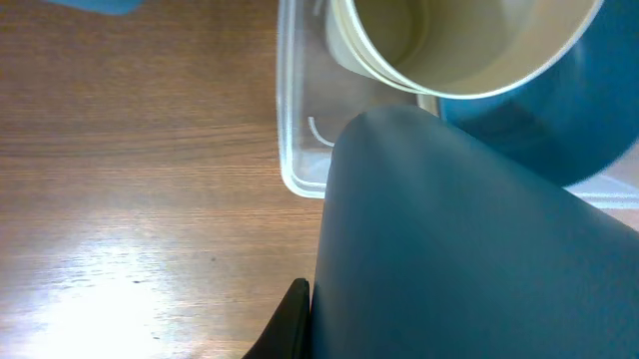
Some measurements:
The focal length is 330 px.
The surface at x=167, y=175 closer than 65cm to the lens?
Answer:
Yes
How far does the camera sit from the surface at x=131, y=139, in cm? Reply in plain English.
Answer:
Relative to the camera, the surface at x=131, y=139 sits at a depth of 31.3cm.
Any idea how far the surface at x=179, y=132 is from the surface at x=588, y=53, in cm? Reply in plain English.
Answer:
A string stretched from the surface at x=179, y=132 to the surface at x=588, y=53 would measure 36.7cm.
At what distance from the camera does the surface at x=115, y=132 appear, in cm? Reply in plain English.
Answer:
The distance from the camera to the surface at x=115, y=132 is 31.1cm.
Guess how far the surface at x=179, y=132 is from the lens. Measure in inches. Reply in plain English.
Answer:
From where the picture was taken, the surface at x=179, y=132 is about 12.4in away.
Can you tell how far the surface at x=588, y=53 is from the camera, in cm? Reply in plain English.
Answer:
Seen from the camera, the surface at x=588, y=53 lies at a depth of 26.5cm.
